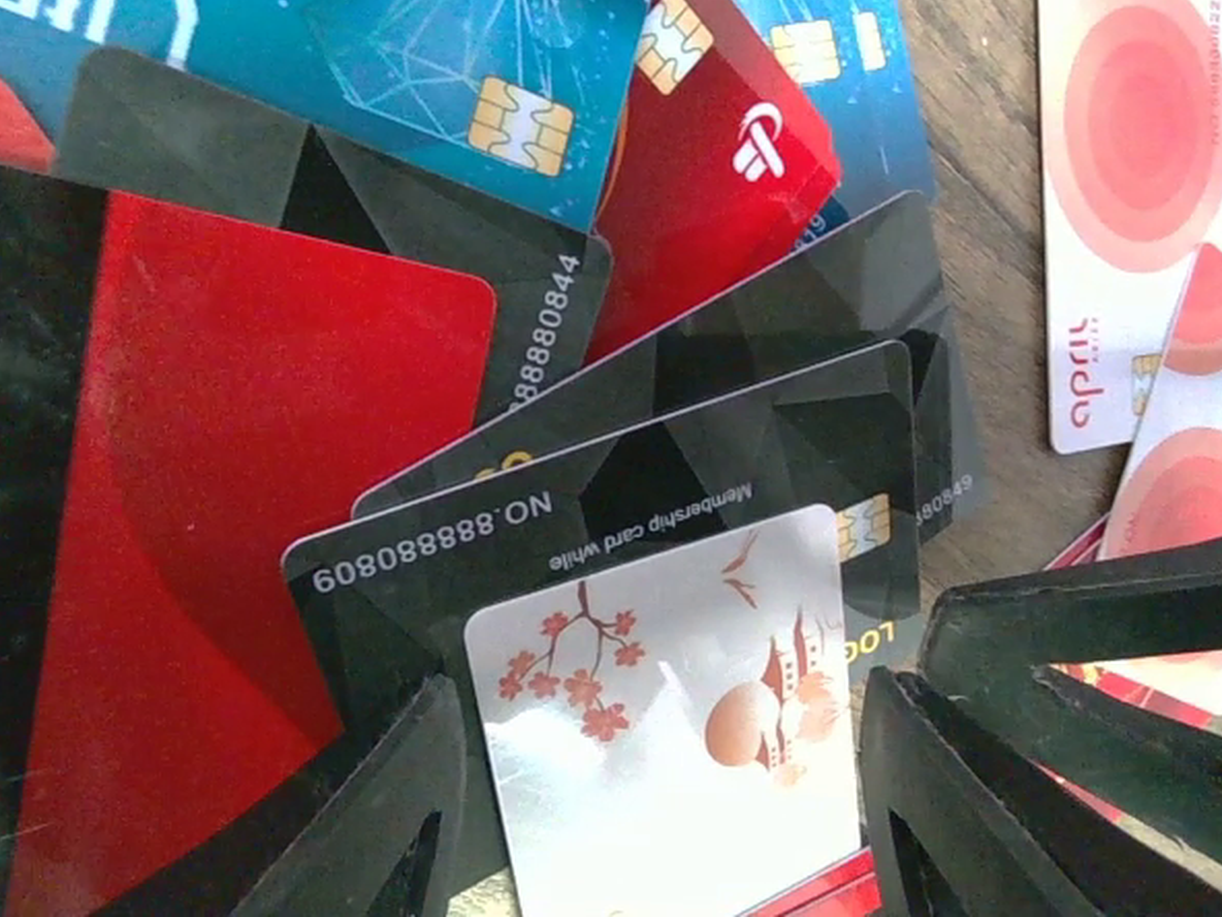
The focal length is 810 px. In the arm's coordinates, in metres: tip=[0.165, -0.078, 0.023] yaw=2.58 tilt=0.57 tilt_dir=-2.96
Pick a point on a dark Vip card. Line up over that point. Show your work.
Dark Vip card: at (151, 131)
Where the gripper would land: (625, 690)
Error right in the image ≈ -0.050 m
Error up in the image ≈ 0.065 m
Image right, in the arm's axes = (cos(yaw), sin(yaw)) = (cos(2.58), sin(2.58)) = (-0.846, 0.533)
Image up, in the arm's axes = (-sin(yaw), cos(yaw)) = (-0.533, -0.846)
Move = error right × image right + error up × image up = -0.050 × (-0.846, 0.533) + 0.065 × (-0.533, -0.846) = (0.008, -0.082) m
New position = tip + move = (0.165, -0.078) + (0.008, -0.082) = (0.173, -0.160) m
Length of the move = √(0.008² + (-0.082)²) = 0.082 m
Lined up already (within 0.02 m)? 0.082 ≥ 0.02, so no
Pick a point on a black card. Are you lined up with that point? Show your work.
Black card: at (387, 587)
Where the gripper would land: (625, 690)
Error right in the image ≈ -0.030 m
Error up in the image ≈ 0.018 m
Image right, in the arm's axes = (cos(yaw), sin(yaw)) = (cos(2.58), sin(2.58)) = (-0.846, 0.533)
Image up, in the arm's axes = (-sin(yaw), cos(yaw)) = (-0.533, -0.846)
Move = error right × image right + error up × image up = -0.030 × (-0.846, 0.533) + 0.018 × (-0.533, -0.846) = (0.016, -0.031) m
New position = tip + move = (0.165, -0.078) + (0.016, -0.031) = (0.181, -0.109) m
Length of the move = √(0.016² + (-0.031)²) = 0.035 m
Lined up (within 0.02 m)? 0.035 ≥ 0.02, so no
